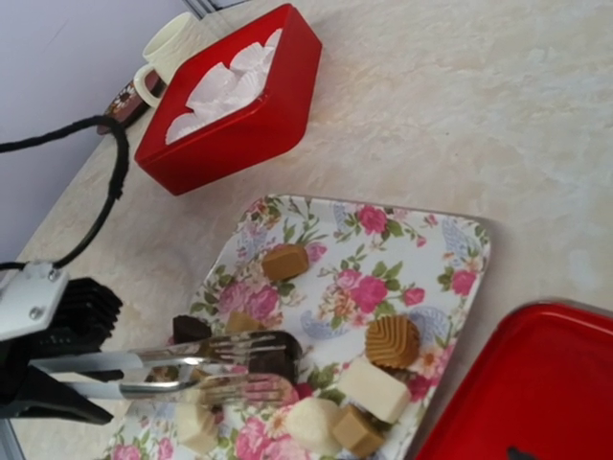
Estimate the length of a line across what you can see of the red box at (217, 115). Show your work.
Actual size ≈ 22.3 cm
Opposite edges: (137, 162), (319, 57)
Apparent size = √((319 - 137)² + (162 - 57)²) = 210 px
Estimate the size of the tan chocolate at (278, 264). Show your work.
Actual size ≈ 3.4 cm
Opposite edges: (263, 271), (306, 254)
Apparent size = √((306 - 263)² + (271 - 254)²) = 46 px
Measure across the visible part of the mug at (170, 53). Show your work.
Actual size ≈ 12.9 cm
Opposite edges: (137, 91), (199, 21)
Apparent size = √((199 - 137)² + (91 - 21)²) = 94 px
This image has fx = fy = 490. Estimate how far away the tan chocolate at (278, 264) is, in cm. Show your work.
Depth = focal length · actual size / apparent size = 490 · 3.4 / 46 = 36.2 cm
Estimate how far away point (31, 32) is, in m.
0.748
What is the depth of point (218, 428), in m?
0.302
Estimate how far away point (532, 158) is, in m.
0.286
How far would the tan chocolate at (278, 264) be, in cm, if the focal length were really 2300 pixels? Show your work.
Depth = focal length · actual size / apparent size = 2300 · 3.4 / 46 = 170.0 cm
